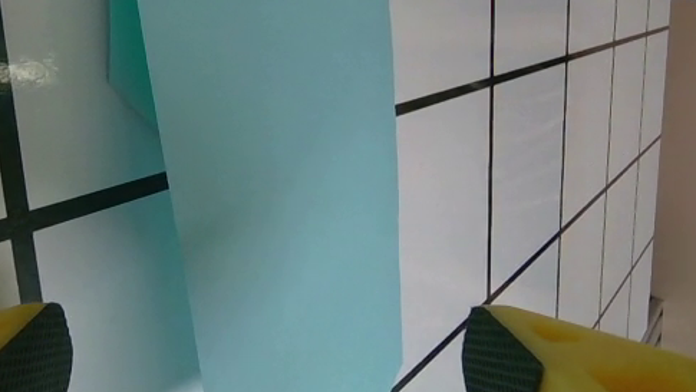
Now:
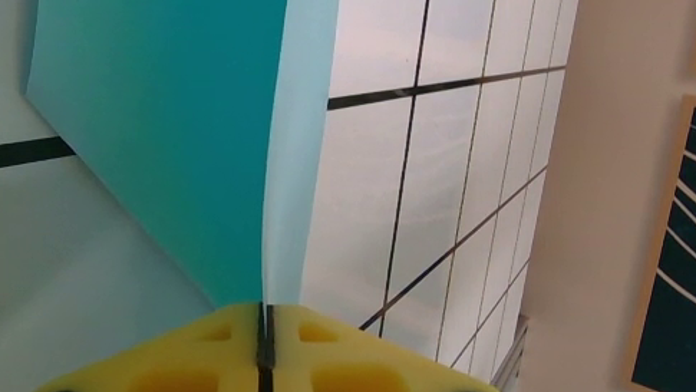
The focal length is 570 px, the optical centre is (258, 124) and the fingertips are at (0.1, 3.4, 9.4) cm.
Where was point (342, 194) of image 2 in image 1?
[426, 192]
